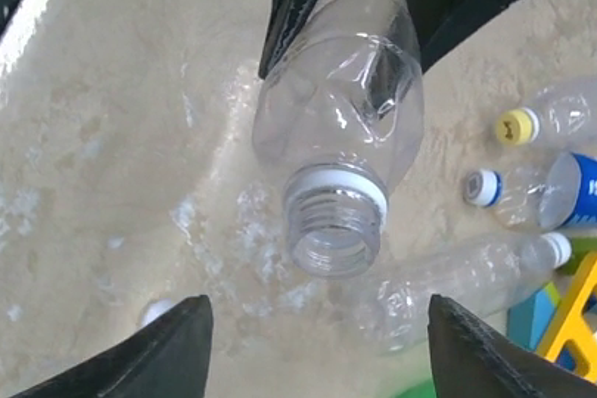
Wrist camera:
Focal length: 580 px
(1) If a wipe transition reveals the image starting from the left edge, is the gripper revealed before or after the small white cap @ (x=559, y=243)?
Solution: Before.
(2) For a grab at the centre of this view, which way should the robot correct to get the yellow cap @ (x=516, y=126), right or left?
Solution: Right.
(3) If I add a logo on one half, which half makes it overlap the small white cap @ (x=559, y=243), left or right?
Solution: Right.
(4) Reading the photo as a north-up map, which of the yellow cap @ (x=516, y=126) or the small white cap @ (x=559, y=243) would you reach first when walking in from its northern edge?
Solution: The yellow cap.
